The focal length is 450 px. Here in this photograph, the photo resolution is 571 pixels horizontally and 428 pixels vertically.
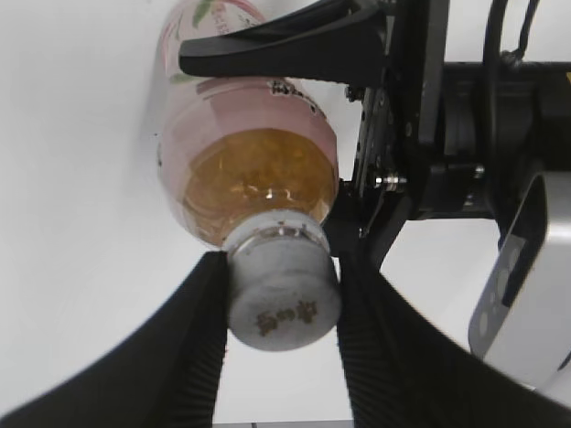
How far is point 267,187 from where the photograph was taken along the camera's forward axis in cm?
13.0

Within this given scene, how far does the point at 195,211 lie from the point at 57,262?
256 millimetres

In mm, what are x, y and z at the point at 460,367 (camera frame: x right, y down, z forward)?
(27, 24, 71)

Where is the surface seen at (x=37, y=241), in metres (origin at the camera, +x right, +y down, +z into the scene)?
(-0.179, 0.020, 0.329)

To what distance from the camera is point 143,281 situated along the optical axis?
37.7cm

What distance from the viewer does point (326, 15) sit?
6.33 inches

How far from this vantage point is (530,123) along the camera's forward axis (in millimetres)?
148

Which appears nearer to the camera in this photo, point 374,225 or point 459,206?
point 459,206

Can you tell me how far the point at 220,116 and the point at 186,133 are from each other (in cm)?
1.3

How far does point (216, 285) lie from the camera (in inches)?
4.06

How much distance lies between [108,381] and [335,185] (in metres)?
0.102

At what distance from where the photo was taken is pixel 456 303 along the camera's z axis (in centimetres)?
50.6

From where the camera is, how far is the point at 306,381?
1.738 feet

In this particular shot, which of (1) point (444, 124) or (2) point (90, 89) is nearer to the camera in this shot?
(1) point (444, 124)

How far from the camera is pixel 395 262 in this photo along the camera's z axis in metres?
0.438

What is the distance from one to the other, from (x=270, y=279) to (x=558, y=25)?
32.2cm

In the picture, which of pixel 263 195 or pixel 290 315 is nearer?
pixel 290 315

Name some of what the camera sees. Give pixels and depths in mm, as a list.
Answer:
- small round white ribbed cap [283,303]: 106 mm
